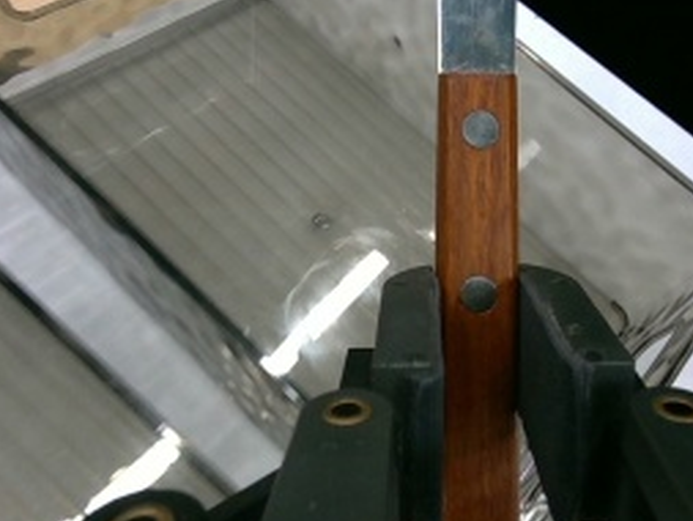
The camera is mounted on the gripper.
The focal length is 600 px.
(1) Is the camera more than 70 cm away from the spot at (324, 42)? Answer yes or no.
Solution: No.
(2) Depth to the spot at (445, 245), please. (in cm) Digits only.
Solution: 8.6
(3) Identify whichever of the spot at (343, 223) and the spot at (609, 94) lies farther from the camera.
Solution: spot at (609, 94)
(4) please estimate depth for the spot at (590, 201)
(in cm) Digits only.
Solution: 23.8
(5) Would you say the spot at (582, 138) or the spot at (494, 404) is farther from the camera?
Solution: spot at (582, 138)
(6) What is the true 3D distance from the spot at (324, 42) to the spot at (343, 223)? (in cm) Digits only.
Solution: 10.5
